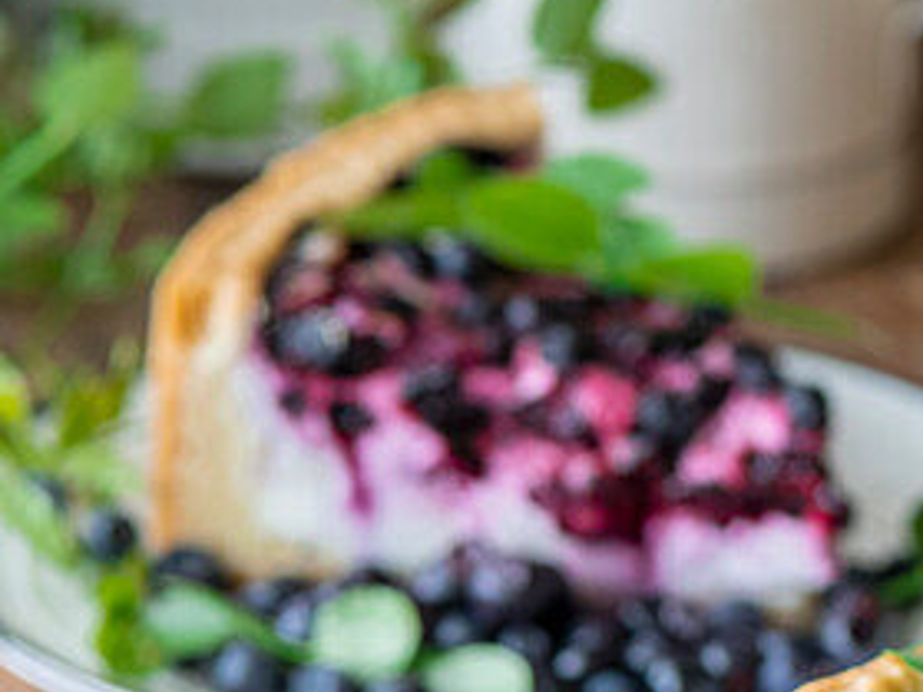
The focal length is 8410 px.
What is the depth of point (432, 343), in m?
1.531
